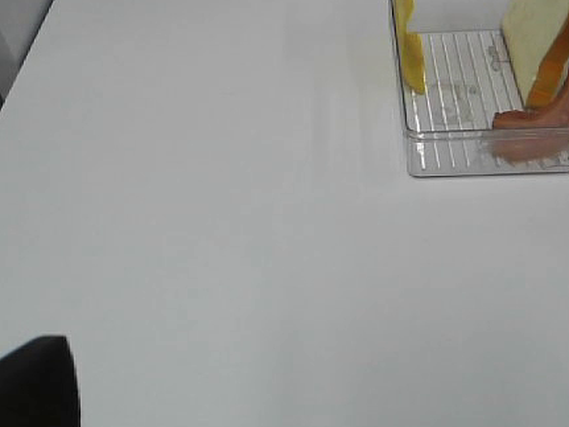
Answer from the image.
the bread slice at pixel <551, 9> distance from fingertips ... 432 mm
